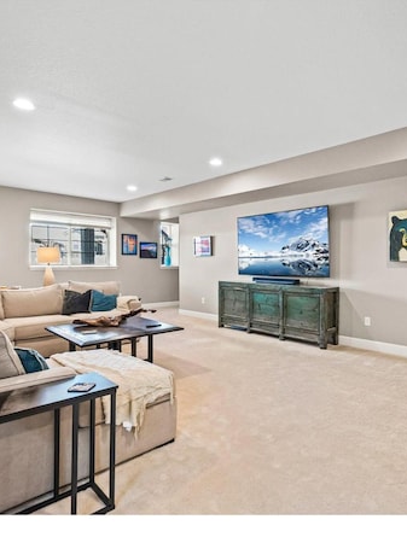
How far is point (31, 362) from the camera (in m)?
1.856
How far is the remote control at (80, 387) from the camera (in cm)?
159.2
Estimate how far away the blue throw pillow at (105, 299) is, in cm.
488.7
